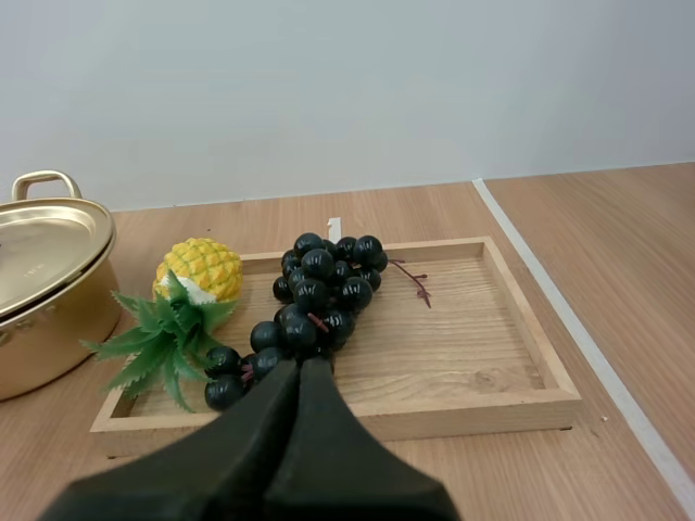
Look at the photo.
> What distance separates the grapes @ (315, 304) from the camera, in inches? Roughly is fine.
10
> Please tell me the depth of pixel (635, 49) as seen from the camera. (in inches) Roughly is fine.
16
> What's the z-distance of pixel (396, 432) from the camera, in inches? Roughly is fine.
9
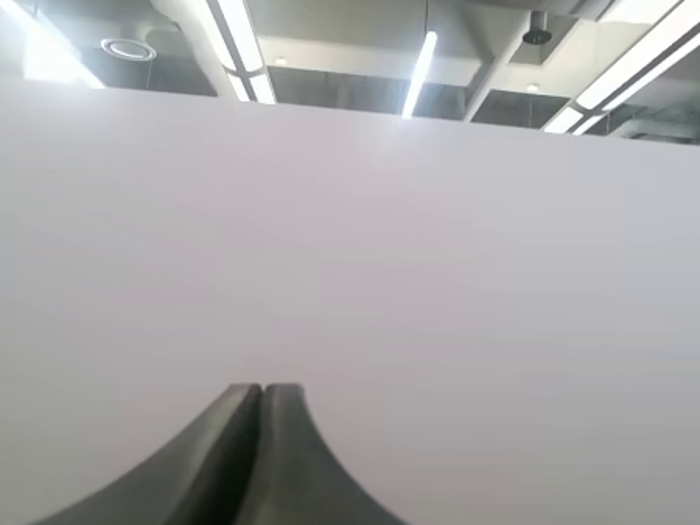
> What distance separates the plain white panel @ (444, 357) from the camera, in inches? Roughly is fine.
24
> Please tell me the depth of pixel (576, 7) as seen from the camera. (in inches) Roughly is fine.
98
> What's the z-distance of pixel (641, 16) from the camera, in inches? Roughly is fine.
98
